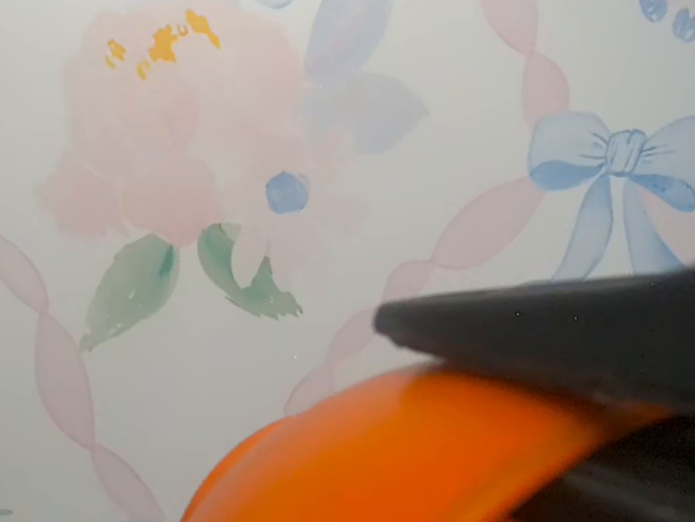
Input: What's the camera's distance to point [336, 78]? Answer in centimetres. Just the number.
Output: 50.9
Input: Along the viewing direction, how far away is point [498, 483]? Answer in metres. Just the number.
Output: 0.068
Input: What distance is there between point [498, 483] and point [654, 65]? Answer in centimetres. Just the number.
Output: 56.4
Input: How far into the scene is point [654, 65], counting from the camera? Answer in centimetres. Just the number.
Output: 58.0
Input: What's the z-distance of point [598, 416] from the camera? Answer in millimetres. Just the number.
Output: 71
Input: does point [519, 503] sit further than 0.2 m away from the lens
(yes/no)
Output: no
